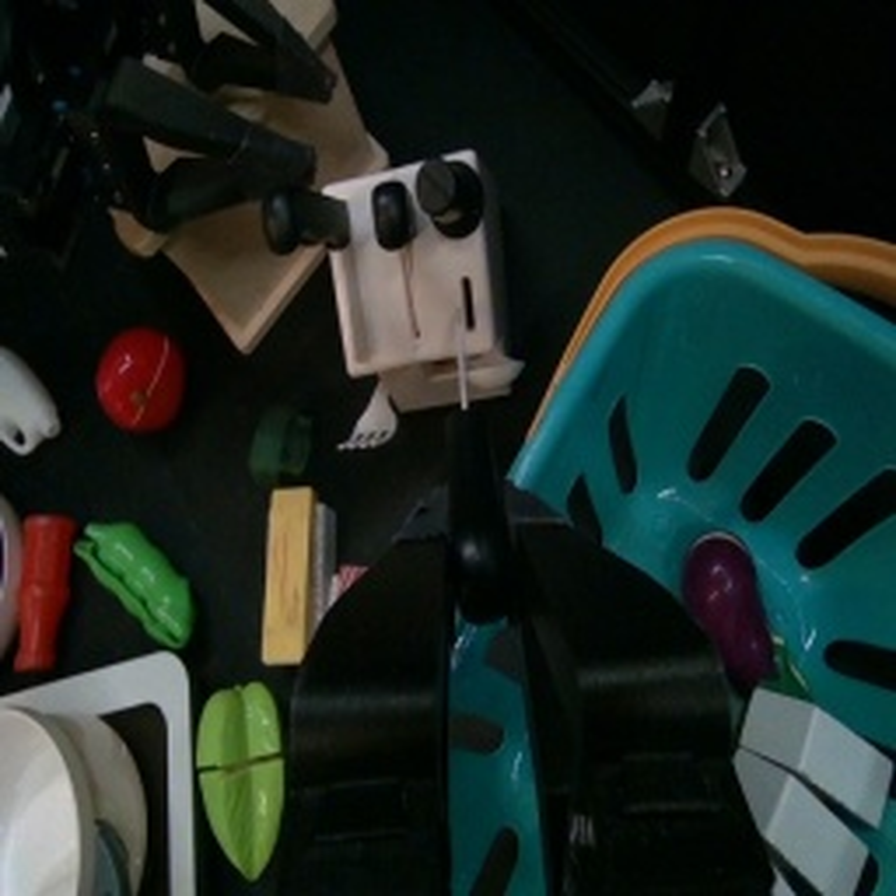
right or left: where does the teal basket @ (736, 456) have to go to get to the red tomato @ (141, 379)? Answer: Left.
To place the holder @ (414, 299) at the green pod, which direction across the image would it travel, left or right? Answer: Left.
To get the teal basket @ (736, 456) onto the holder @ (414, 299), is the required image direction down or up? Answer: Up.
